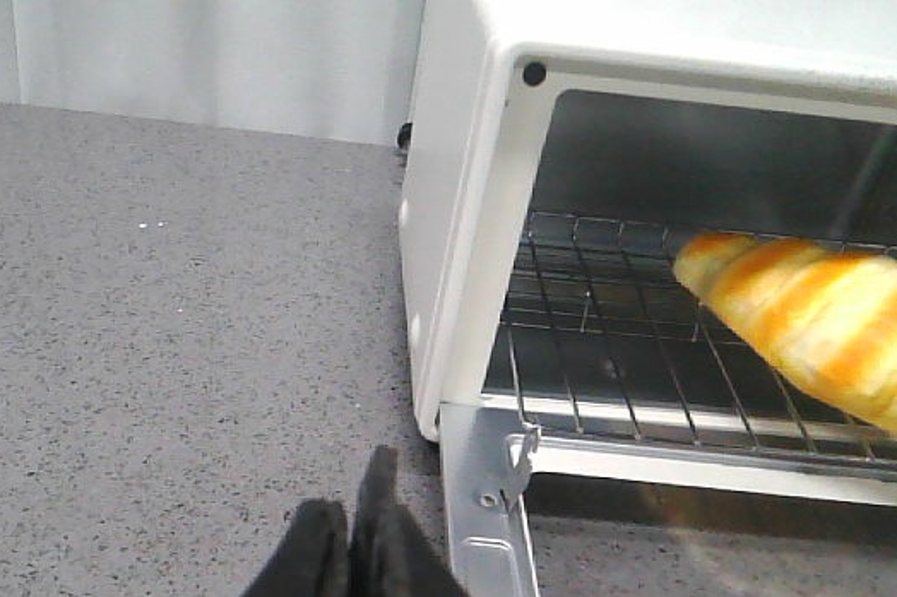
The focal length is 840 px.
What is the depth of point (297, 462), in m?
0.392
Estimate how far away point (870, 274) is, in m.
0.332
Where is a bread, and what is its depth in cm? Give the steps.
Pixel: (819, 312)
Opposite edges: (781, 372), (833, 253)
Size in the image = sqrt((833 - 781)^2 + (372 - 253)^2) = 130 px
True size: about 5.3 cm
Depth = focal length * true size / size in the image = 840 * 5.3 / 130 = 34.2 cm
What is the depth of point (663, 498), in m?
0.397
